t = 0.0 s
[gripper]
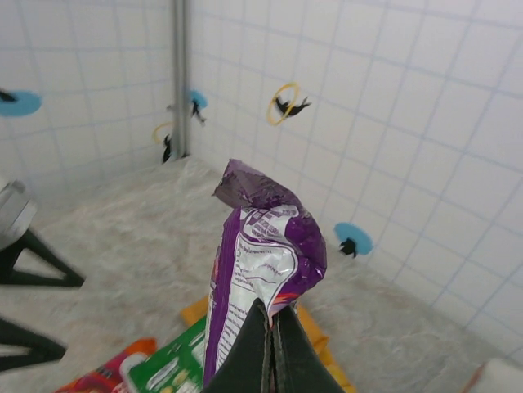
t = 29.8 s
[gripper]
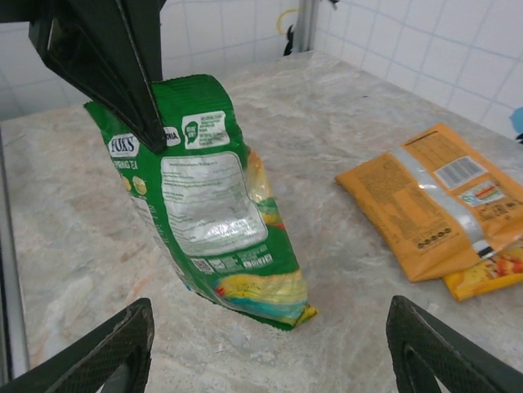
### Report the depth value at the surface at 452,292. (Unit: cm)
30.5 cm

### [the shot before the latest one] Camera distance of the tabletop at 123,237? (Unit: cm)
62.5 cm

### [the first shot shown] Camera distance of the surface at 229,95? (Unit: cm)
77.5 cm

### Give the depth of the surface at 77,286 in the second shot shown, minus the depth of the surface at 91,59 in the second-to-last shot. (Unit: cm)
-37.2 cm

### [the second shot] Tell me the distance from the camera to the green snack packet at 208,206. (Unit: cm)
15.9 cm

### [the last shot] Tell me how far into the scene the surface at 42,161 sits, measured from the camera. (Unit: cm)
45.9 cm

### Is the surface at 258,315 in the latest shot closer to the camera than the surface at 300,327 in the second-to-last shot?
No

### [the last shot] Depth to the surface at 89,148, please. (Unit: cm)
48.3 cm

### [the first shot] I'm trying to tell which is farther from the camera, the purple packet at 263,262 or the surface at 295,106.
The surface at 295,106

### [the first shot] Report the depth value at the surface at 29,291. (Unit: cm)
50.0 cm

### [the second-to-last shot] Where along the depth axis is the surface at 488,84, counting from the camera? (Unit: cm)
42.9 cm

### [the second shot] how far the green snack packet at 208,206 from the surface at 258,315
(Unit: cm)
8.0 cm

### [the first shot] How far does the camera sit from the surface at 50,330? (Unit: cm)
45.2 cm

